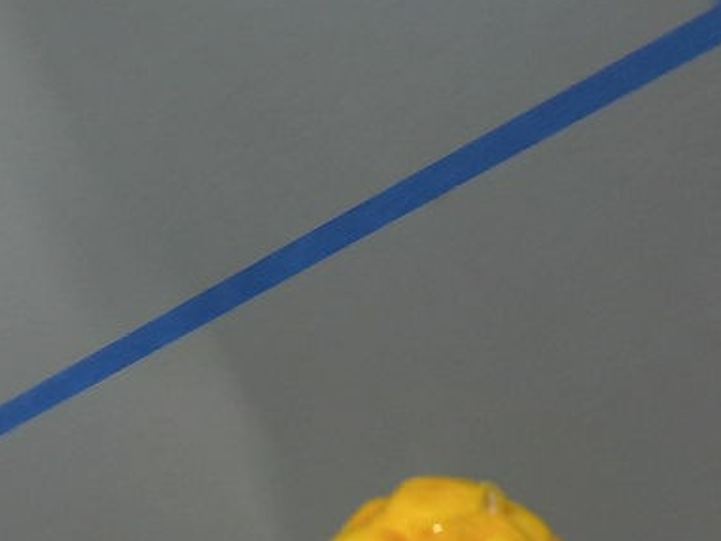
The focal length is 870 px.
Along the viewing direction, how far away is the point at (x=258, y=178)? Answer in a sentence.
The estimated depth of the point at (x=258, y=178) from the camera is 302 mm.

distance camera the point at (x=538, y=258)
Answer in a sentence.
The depth of the point at (x=538, y=258) is 278 mm.

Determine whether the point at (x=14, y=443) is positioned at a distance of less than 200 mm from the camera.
no

